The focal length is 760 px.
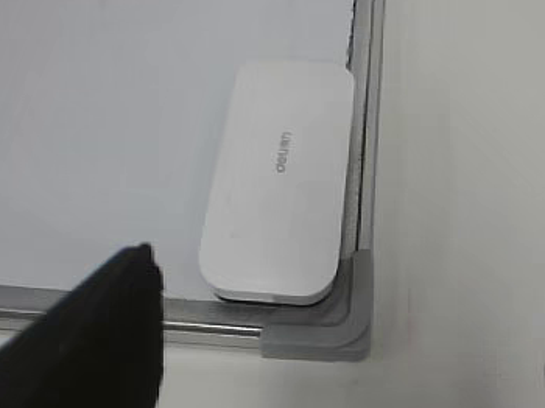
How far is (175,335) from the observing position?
1.115 ft

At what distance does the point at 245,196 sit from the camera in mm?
353

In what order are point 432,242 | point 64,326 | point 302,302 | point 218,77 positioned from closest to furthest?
point 64,326 → point 302,302 → point 432,242 → point 218,77

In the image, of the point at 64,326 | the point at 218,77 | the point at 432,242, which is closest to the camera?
the point at 64,326

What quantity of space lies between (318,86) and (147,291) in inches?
11.05

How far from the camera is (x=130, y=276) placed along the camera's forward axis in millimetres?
108

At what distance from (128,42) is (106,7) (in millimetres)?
32

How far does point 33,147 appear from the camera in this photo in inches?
15.60

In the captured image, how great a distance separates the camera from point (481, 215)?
0.370m

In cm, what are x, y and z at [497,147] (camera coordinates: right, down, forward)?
(11.8, -2.9, 39.2)

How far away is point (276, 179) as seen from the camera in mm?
355

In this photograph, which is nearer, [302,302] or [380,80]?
[302,302]

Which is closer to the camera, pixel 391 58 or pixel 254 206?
pixel 254 206

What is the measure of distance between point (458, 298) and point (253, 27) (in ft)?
0.636

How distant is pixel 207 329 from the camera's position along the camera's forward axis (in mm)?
336

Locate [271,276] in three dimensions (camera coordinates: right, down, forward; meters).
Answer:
(0.000, 0.030, 0.326)

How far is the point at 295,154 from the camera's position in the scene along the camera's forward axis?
36.1cm

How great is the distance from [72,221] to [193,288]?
6.9 centimetres

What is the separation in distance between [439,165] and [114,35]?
7.71 inches

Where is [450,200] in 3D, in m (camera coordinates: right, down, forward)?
(0.089, -0.002, 0.376)

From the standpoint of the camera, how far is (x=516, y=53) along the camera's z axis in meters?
0.425

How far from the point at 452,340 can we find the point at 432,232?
0.177 ft
